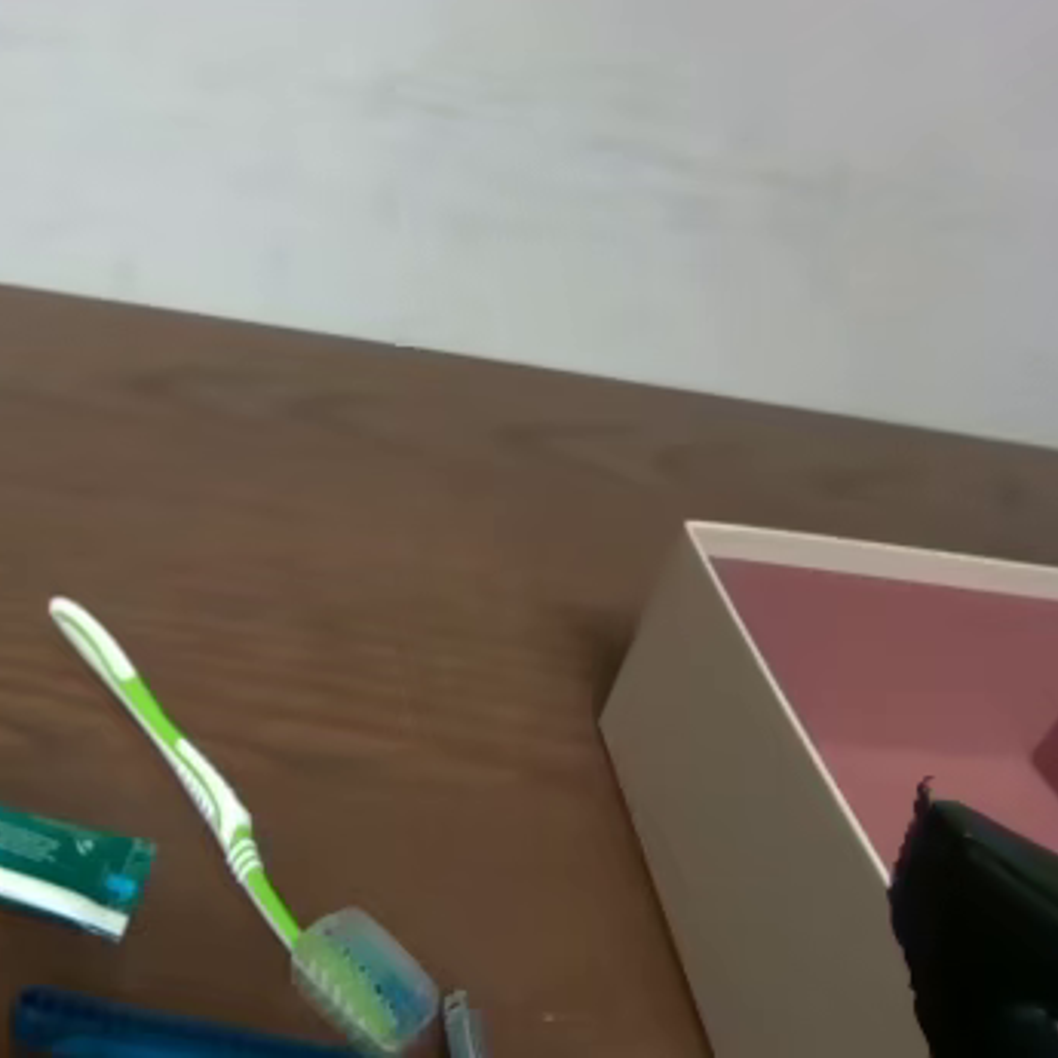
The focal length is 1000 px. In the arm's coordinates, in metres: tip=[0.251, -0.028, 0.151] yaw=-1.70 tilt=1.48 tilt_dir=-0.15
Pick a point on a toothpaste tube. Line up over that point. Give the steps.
Toothpaste tube: pixel (38, 863)
Where the gripper would land: below the image
Gap right in the image ≈ -0.059 m
Gap up in the image ≈ 0.108 m
Image right, in the arm's axes = (cos(yaw), sin(yaw)) = (cos(-1.70), sin(-1.70)) = (-0.129, -0.992)
Image up, in the arm's axes = (-sin(yaw), cos(yaw)) = (0.992, -0.129)
Move = gap right * image right + gap up * image up = -0.059 * (-0.129, -0.992) + 0.108 * (0.992, -0.129) = (0.115, 0.045) m
New position = tip + move = (0.251, -0.028) + (0.115, 0.045) = (0.366, 0.017) m
Length of the move = sqrt(0.115^2 + 0.045^2) = 0.123 m
Already lined up (within 0.02 m)? 0.123 >= 0.02, so no
